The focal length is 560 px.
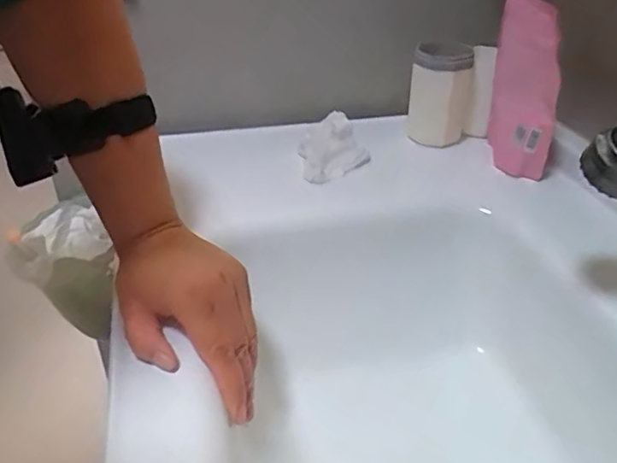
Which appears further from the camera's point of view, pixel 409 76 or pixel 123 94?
pixel 409 76

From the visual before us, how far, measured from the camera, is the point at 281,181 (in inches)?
24.07

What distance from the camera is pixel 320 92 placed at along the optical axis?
0.796 metres

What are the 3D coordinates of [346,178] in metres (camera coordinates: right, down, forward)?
(0.041, -0.057, 0.603)

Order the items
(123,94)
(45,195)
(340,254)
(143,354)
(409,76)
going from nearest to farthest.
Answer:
(143,354) → (123,94) → (340,254) → (409,76) → (45,195)

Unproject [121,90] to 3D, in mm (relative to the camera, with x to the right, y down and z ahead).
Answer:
(-141, -106, 422)

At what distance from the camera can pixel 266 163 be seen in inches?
25.13

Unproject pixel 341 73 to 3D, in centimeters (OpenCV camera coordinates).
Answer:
(4.4, -21.2, 75.4)

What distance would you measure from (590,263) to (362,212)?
0.218 m

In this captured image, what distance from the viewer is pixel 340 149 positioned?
2.022 feet

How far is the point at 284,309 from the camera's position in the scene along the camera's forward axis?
22.29 inches

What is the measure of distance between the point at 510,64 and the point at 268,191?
311mm

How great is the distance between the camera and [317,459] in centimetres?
49.4

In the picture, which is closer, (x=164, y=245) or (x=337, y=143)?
(x=164, y=245)

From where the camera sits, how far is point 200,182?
625 mm

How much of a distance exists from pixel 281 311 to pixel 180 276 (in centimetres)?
18.4

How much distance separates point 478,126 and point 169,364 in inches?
18.98

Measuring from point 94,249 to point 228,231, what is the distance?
0.200 m

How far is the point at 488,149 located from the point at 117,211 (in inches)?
16.89

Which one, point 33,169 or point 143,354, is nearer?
point 143,354

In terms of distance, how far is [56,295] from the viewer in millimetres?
636

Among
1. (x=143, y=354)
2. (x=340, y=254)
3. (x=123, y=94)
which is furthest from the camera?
(x=340, y=254)

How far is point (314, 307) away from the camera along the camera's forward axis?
0.570m
